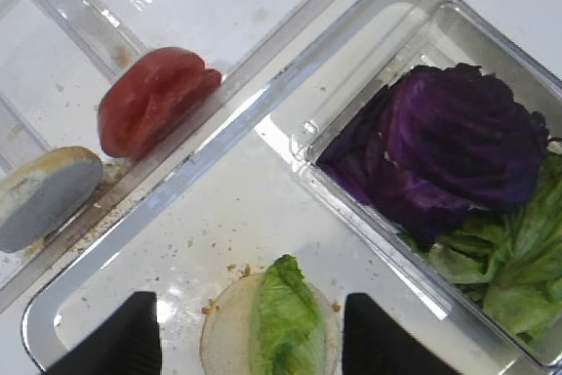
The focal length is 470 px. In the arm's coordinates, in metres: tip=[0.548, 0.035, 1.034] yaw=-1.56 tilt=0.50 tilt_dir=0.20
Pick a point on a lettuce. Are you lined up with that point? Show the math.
Lettuce: pixel (287, 332)
Where the gripper would land: (277, 285)
Gap right in the picture ≈ 0.006 m
Gap up in the picture ≈ -0.027 m
Picture right, in the arm's axes = (cos(yaw), sin(yaw)) = (cos(-1.56), sin(-1.56)) = (0.011, -1.000)
Picture up, in the arm's axes = (-sin(yaw), cos(yaw)) = (1.000, 0.011)
Move = gap right × picture right + gap up × picture up = 0.006 × (0.011, -1.000) + (-0.027) × (1.000, 0.011) = (-0.027, -0.006) m
Target = tip + move = (0.548, 0.035) + (-0.027, -0.006) = (0.521, 0.029) m
Distance to move = √((-0.027)² + (-0.006)²) = 0.028 m
Lined up (within 0.02 m)? 0.028 ≥ 0.02, so no
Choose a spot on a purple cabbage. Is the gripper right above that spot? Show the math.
Purple cabbage: pixel (441, 146)
Where the gripper would land: (277, 285)
Gap right in the picture ≈ 0.098 m
Gap up in the picture ≈ 0.083 m
Picture right, in the arm's axes = (cos(yaw), sin(yaw)) = (cos(-1.56), sin(-1.56)) = (0.011, -1.000)
Picture up, in the arm's axes = (-sin(yaw), cos(yaw)) = (1.000, 0.011)
Move = gap right × picture right + gap up × picture up = 0.098 × (0.011, -1.000) + 0.083 × (1.000, 0.011) = (0.084, -0.097) m
Target = tip + move = (0.548, 0.035) + (0.084, -0.097) = (0.632, -0.062) m
Distance to move = √(0.084² + (-0.097)²) = 0.128 m
Lined up (within 0.02 m)? 0.128 ≥ 0.02, so no
